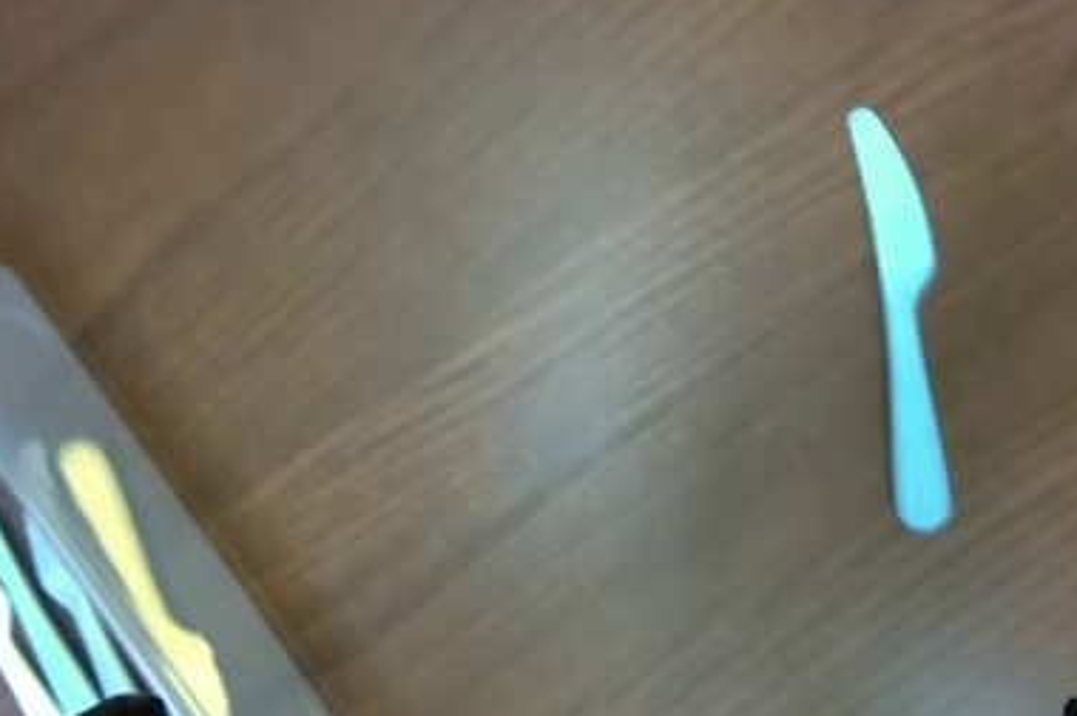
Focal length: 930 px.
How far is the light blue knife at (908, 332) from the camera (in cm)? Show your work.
Actual size ≈ 16.8 cm
Edges: (883, 123), (933, 529)
Size in pixels = sqrt((933 - 883)^2 + (529 - 123)^2) = 409 px
Depth = focal length * actual size / size in pixels = 930 * 16.8 / 409 = 38.2 cm
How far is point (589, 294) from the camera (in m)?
0.396
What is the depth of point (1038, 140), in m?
0.366
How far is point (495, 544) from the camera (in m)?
0.412
